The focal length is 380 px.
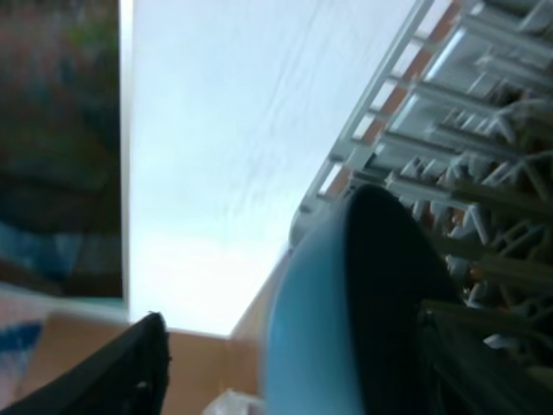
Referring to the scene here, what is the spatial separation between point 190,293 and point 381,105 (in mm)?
875

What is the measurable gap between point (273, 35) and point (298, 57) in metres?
0.043

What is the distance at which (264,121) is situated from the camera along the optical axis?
572 mm

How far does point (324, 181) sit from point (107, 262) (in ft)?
2.703

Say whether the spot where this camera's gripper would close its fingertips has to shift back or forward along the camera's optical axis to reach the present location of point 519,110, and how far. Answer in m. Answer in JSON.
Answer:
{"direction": "forward", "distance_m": 0.174}

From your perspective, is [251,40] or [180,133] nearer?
[251,40]

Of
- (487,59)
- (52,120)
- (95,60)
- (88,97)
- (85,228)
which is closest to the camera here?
(487,59)

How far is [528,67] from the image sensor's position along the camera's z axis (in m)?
0.230

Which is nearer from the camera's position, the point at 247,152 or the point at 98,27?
the point at 247,152

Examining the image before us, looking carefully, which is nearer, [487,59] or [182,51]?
[487,59]

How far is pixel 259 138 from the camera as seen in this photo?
0.600 metres

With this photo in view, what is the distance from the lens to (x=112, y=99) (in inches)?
75.73

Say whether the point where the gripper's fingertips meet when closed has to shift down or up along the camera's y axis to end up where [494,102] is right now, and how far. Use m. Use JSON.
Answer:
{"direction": "up", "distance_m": 0.119}

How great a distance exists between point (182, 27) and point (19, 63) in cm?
194.1

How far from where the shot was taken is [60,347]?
3.891ft

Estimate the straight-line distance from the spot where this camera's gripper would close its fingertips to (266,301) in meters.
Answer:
0.868

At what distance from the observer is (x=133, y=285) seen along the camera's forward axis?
3.497ft

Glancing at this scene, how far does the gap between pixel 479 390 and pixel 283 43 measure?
0.473 metres

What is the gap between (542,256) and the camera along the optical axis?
0.744 ft

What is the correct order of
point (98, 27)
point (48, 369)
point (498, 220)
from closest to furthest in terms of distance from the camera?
point (498, 220) < point (48, 369) < point (98, 27)

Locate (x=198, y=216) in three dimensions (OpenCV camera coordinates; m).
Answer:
(-0.160, 0.018, 0.776)

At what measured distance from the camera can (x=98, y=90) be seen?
193.5cm

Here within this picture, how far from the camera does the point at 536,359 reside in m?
0.217

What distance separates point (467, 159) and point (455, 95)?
0.056 meters

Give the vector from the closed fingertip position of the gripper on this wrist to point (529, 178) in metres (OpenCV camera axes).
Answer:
(0.170, -0.054, 0.154)

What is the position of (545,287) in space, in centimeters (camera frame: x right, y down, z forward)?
(15.1, 4.5, 20.4)

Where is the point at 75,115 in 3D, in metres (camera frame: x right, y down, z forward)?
(-0.971, -0.443, 1.815)
